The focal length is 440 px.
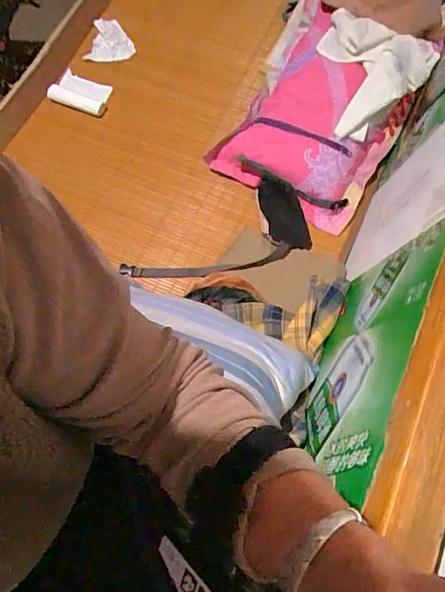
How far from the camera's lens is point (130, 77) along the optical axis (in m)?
1.068

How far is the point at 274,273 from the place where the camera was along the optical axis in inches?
33.40

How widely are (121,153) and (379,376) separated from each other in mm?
791

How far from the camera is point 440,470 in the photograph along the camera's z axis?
15.52 inches

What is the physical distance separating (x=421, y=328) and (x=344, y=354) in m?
0.195

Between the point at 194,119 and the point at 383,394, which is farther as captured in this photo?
the point at 194,119

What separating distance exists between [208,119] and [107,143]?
0.817 feet

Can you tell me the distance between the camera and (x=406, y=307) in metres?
0.526

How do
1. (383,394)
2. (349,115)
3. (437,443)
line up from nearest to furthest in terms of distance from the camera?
(437,443) → (383,394) → (349,115)

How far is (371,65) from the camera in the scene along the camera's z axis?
935 mm

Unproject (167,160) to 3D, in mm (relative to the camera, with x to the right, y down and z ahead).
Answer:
(-127, -313, 1011)

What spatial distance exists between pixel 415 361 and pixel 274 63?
86.6 centimetres

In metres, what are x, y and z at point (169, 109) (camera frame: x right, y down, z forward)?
(-0.129, -0.454, 1.069)

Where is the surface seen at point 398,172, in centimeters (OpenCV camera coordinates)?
(34.8, -24.4, 87.1)

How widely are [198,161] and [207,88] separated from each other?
21.0cm

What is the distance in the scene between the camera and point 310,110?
0.975m

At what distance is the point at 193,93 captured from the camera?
1.060 m

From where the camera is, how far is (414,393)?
43.7 centimetres

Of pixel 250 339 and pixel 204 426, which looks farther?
pixel 250 339

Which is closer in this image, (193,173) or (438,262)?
(438,262)

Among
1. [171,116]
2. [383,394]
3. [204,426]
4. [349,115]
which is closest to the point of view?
[204,426]

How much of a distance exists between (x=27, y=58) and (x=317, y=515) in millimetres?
1474

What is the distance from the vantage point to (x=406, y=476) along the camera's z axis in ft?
1.293
